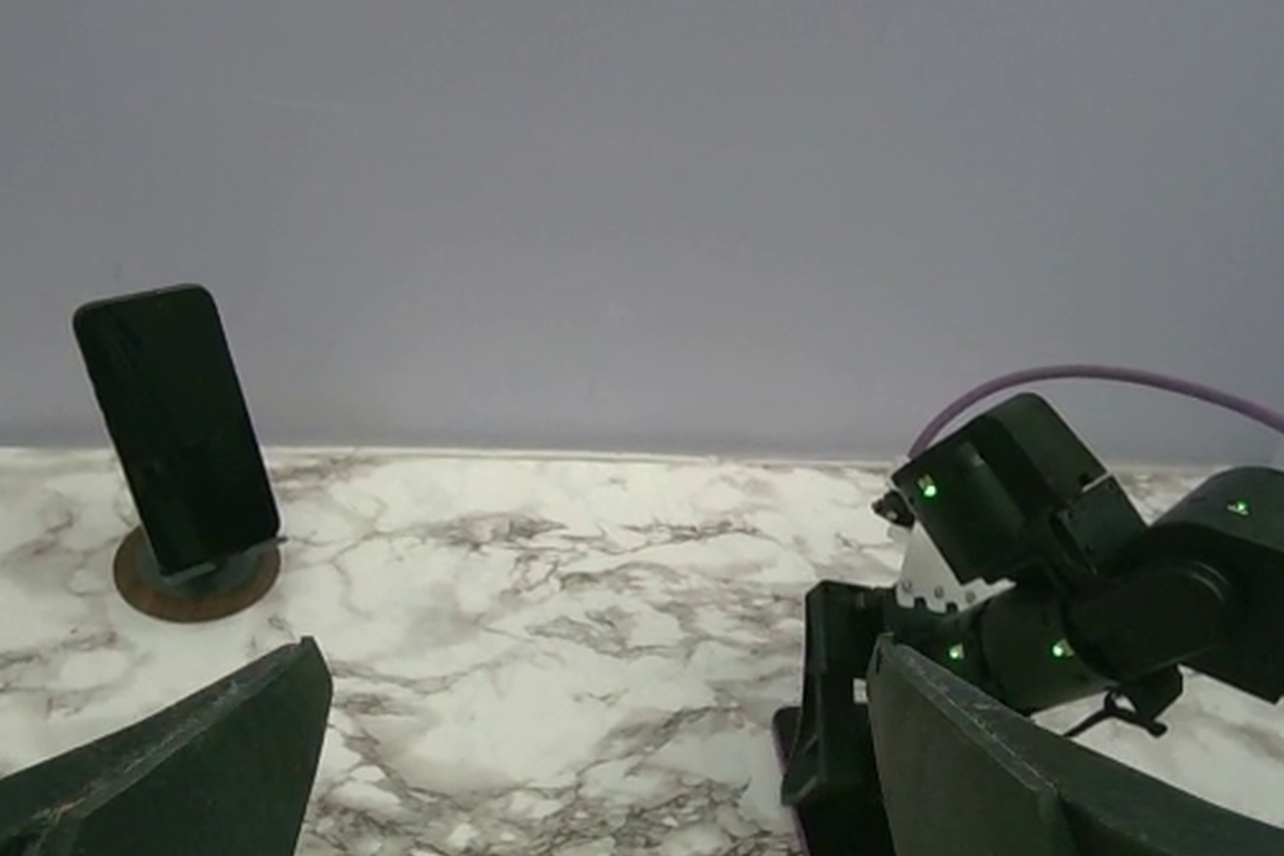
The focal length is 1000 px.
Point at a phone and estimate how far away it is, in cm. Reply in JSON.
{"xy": [155, 350], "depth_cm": 51.1}
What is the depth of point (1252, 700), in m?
0.70
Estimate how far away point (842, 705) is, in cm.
49.1
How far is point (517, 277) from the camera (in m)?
0.65
